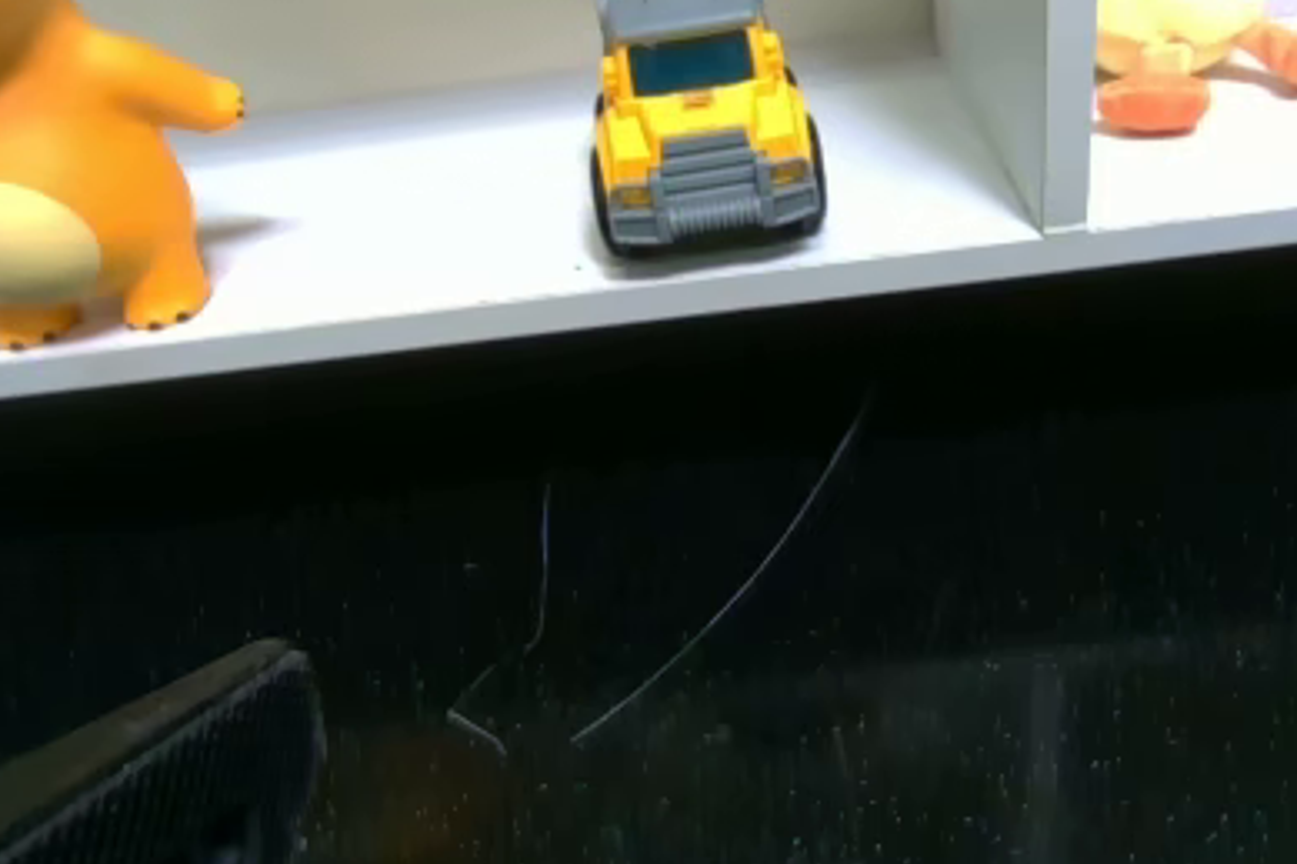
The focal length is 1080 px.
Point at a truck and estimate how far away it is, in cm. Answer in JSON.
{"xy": [705, 155], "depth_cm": 27.8}
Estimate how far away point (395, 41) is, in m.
0.449
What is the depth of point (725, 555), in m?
0.349
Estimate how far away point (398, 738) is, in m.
0.300
